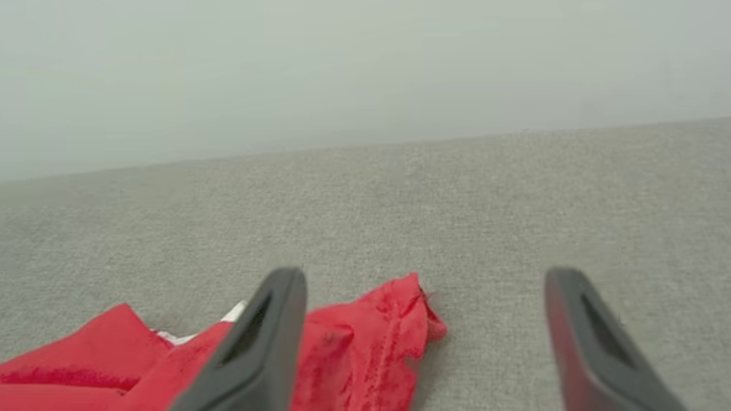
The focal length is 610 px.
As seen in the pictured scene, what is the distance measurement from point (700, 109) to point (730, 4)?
0.104 meters

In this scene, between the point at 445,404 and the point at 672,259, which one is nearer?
the point at 445,404

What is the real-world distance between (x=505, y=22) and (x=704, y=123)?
0.223 meters

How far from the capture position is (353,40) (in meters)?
0.626

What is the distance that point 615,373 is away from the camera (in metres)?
0.079

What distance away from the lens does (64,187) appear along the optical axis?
537mm

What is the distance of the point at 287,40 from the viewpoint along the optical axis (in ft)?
2.098

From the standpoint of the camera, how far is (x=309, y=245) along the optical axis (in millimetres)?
373

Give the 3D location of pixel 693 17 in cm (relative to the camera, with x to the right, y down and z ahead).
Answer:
(30.6, -17.7, 55.1)

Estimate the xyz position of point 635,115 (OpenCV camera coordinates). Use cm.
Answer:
(28.0, -9.4, 61.3)

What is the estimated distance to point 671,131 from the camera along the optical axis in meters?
0.432

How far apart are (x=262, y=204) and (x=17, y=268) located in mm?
168

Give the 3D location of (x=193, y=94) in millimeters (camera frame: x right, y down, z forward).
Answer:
(-189, -122, 695)

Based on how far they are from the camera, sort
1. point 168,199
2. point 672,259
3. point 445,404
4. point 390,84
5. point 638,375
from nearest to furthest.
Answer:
point 638,375
point 445,404
point 672,259
point 168,199
point 390,84

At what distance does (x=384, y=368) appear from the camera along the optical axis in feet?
0.815

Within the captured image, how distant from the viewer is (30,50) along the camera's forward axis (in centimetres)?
70.3

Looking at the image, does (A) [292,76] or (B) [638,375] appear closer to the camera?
(B) [638,375]

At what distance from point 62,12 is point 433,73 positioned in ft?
1.294

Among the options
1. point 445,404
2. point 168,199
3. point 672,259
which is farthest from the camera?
point 168,199

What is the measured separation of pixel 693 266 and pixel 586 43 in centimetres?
34.8

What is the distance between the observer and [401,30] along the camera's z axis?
611 millimetres

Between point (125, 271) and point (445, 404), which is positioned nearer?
point (445, 404)

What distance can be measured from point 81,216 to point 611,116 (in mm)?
503
